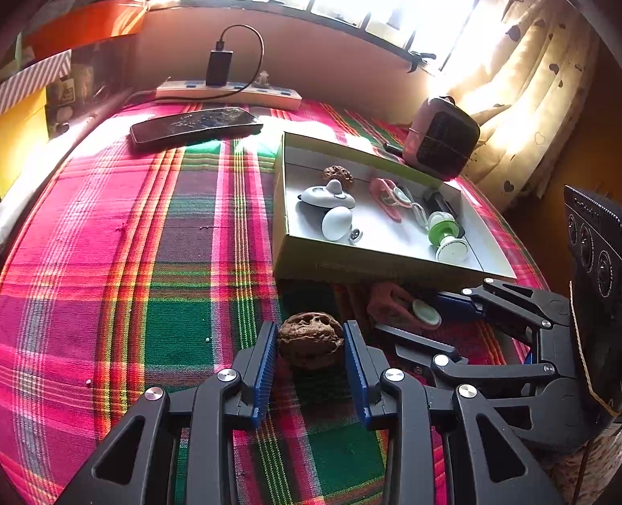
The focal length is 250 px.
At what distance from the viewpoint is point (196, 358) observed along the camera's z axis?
10.5cm

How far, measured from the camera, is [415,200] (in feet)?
0.910

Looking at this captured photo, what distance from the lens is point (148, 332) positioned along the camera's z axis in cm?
10.3

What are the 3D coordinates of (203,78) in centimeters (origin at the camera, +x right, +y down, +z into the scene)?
(-23.6, -39.1, 41.2)

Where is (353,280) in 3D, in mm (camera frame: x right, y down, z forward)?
(27, 18, 157)

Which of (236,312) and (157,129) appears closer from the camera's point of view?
(236,312)

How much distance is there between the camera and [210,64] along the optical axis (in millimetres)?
296

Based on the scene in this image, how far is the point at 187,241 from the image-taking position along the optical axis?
0.482 ft

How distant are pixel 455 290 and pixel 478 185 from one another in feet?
2.544

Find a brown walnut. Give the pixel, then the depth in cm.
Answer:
(311, 339), 10.2 cm

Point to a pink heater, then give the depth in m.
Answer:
(441, 139), 0.317 m

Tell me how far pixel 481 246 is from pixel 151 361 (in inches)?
12.75

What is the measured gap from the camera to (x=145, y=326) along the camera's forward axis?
4.11 inches

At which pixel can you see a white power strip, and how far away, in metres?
[229,95], 0.330 metres

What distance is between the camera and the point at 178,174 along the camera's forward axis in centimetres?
18.8

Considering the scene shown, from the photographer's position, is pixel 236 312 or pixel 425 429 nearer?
pixel 425 429

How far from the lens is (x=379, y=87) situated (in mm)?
525

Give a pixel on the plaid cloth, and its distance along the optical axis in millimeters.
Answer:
(108, 253), 121 millimeters

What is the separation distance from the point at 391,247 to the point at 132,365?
202 mm

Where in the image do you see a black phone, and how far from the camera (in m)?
(196,125), 0.235 m

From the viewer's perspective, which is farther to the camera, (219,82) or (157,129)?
(219,82)

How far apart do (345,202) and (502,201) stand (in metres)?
0.991
